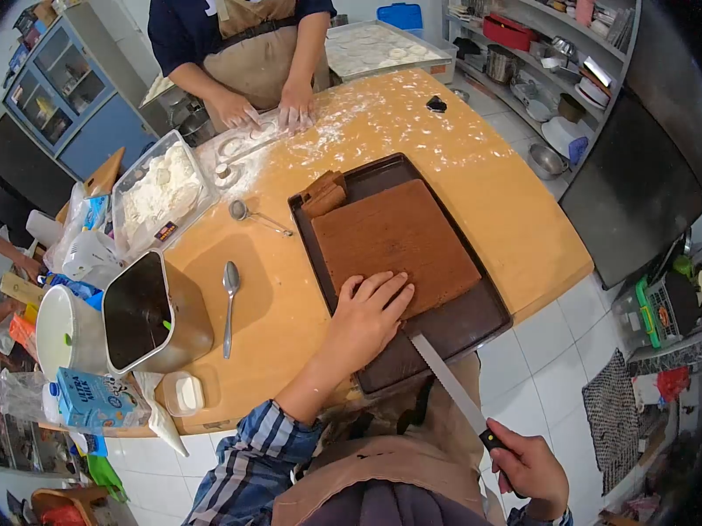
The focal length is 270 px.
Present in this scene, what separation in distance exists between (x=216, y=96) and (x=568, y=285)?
2.833 ft

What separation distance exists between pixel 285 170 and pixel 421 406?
22.61 inches

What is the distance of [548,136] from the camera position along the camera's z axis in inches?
46.49

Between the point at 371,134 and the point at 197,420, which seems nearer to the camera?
the point at 197,420

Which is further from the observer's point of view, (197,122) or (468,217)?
(197,122)

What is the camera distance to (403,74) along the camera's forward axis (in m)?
0.638

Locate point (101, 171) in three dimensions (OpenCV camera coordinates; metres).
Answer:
(-1.152, -0.435, 0.788)

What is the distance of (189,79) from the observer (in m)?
0.489

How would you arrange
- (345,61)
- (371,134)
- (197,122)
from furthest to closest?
(197,122)
(345,61)
(371,134)

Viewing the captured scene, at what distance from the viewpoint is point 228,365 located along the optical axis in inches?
15.56

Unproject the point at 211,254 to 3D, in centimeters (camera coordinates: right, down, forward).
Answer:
(-27.1, -1.7, 47.7)

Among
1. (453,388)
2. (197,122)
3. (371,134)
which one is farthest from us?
(197,122)

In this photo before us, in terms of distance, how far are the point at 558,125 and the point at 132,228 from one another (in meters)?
2.199

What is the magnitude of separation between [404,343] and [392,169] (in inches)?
12.75

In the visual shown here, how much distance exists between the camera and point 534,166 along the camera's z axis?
119.3 cm

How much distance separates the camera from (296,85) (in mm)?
542

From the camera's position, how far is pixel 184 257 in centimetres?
48.2

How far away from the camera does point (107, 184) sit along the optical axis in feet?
2.380

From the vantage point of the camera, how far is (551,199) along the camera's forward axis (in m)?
0.415

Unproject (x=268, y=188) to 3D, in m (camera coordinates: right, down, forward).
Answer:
(-0.169, -0.155, 0.523)

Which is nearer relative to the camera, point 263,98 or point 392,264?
point 392,264

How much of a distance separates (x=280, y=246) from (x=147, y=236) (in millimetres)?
327

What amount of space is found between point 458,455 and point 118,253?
2.761ft
